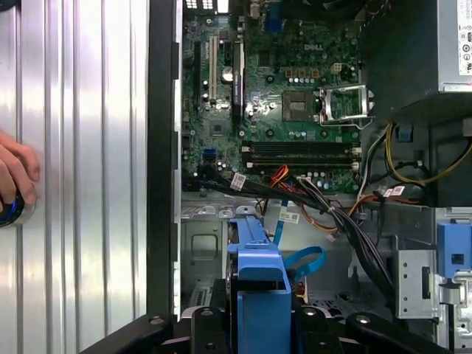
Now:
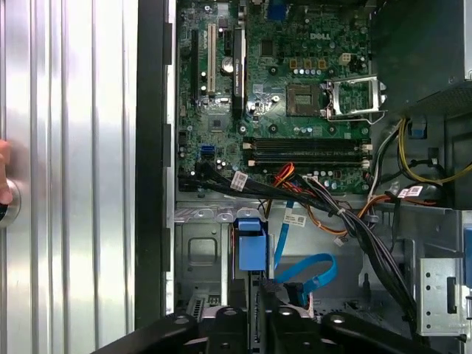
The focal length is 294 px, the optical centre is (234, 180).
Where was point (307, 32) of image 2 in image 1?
[301, 43]
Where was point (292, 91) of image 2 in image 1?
[287, 98]
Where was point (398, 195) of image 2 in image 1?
[384, 195]
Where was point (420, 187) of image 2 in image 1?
[403, 187]
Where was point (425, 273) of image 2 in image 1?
[402, 263]
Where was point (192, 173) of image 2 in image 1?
[195, 174]
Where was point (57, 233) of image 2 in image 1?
[69, 229]
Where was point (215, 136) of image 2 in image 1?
[216, 140]
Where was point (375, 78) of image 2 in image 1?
[363, 86]
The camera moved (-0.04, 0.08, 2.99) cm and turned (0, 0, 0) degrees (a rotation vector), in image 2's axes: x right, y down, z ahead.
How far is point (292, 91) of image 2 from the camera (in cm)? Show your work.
Match in image 1: (287, 98)
Lens distortion: small
With the camera's turn undone = (287, 98) rotated by (0, 0, 0) degrees = (287, 98)
Parallax in y = 98 − 91 = 7 px, too small to triangulate
Estimated depth ≈ 37.6 cm
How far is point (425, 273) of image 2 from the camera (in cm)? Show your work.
Match in image 1: (402, 263)
Lens distortion: small
With the camera's turn undone = (402, 263) rotated by (0, 0, 0) degrees = (402, 263)
Parallax in x = 402 − 425 = -23 px
Pixels from centre = 402 − 234 = 168 px
Depth = (focal length × move right − pixels from centre × move ahead) ÷ parallax = (294 × (-0.04) − 168 × 2.99) ÷ (-23) = (-11.76 − 502.32) ÷ (-23) = -514.08 ÷ (-23) = 22.4 cm
